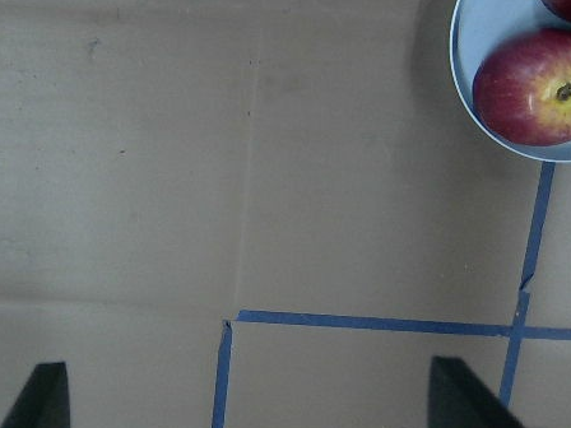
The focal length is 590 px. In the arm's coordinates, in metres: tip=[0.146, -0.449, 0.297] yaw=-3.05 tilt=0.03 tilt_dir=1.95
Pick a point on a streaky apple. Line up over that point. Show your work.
Streaky apple: at (539, 87)
Spot straight below the gripper: (217, 186)
Error right in the image ≈ 0.205 m
Error up in the image ≈ 0.072 m
Image right, in the arm's axes = (cos(yaw), sin(yaw)) = (cos(-3.05), sin(-3.05)) = (-0.996, -0.091)
Image up, in the arm's axes = (-sin(yaw), cos(yaw)) = (0.091, -0.996)
Move = error right × image right + error up × image up = 0.205 × (-0.996, -0.091) + 0.072 × (0.091, -0.996) = (-0.198, -0.090) m
Goal = tip + move = (0.146, -0.449) + (-0.198, -0.090) = (-0.052, -0.539) m
Length of the move = √((-0.198)² + (-0.090)²) = 0.217 m
Lined up already (within 0.02 m)? 0.217 ≥ 0.02, so no
